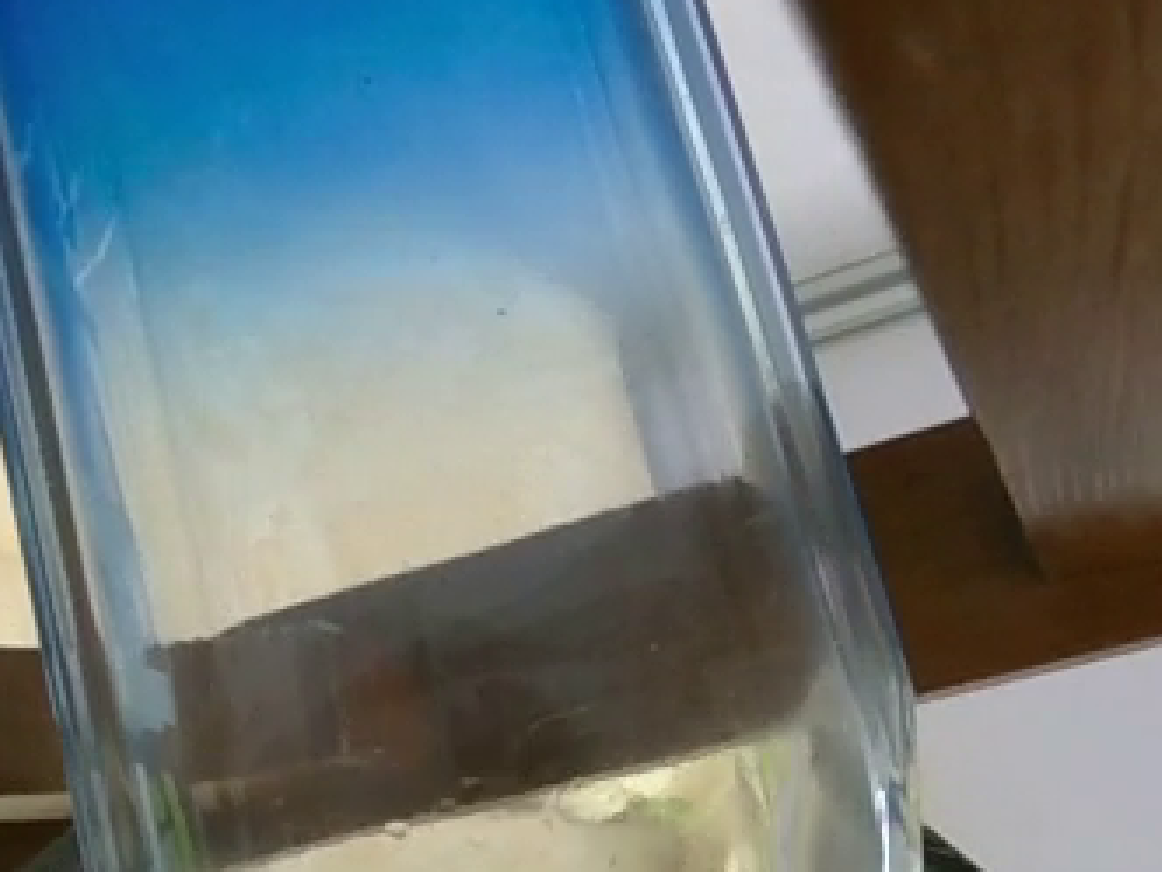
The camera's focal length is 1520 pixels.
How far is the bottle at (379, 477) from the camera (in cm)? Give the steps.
True size ≈ 5.4 cm
Edges: (33, 547), (816, 390)
Apparent size = sqrt((816 - 33)^2 + (547 - 390)^2) = 799 px
Depth = focal length * true size / apparent size = 1520 * 5.4 / 799 = 10.3 cm
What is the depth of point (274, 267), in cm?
10.2
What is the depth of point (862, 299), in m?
0.81
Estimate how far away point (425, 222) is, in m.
0.10
